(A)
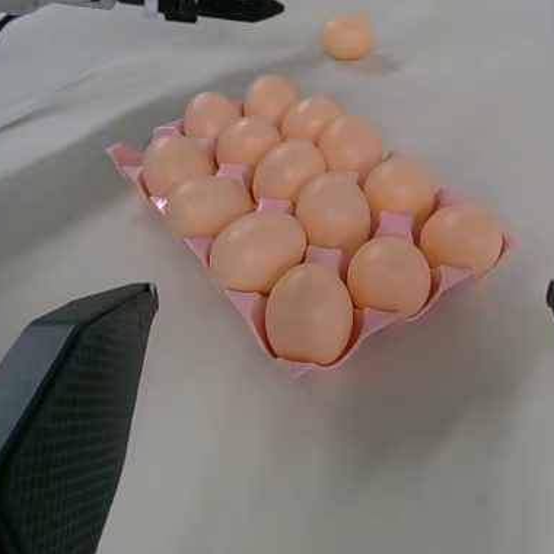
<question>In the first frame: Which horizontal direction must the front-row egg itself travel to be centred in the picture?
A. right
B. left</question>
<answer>B</answer>
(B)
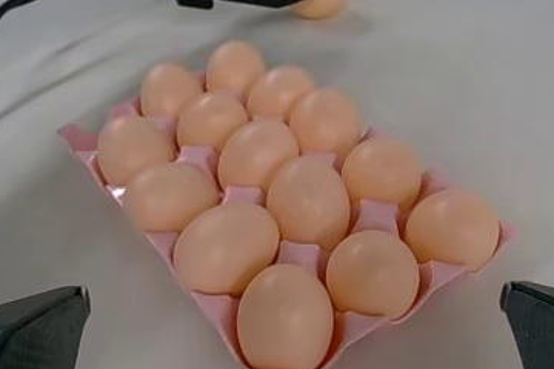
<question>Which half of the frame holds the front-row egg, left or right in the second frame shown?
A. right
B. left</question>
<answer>A</answer>
